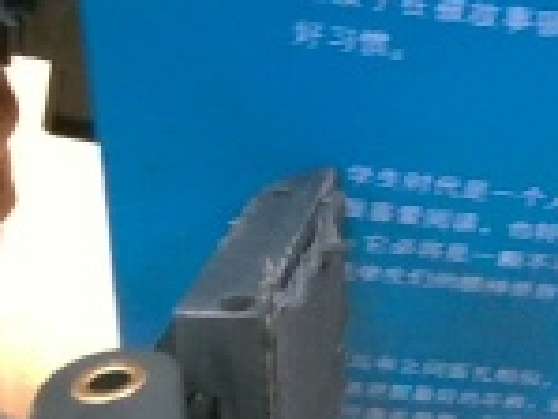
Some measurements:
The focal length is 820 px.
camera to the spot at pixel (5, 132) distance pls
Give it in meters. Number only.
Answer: 0.174
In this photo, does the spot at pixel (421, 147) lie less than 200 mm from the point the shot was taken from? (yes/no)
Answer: yes
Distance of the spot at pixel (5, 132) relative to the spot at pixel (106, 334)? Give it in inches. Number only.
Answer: 4.5
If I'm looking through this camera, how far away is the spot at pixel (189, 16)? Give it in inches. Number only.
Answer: 3.8
